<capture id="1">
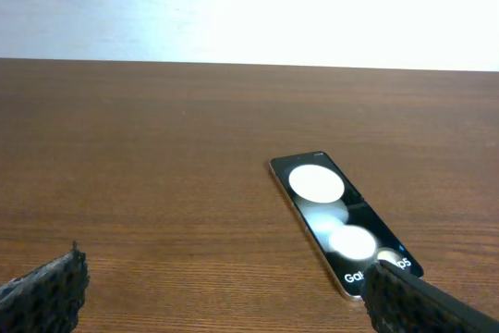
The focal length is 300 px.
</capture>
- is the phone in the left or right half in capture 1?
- Right.
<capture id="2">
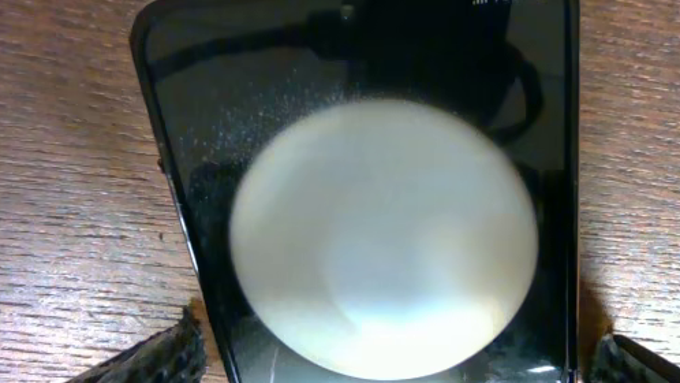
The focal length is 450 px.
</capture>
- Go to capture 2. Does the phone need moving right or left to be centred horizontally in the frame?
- Left.
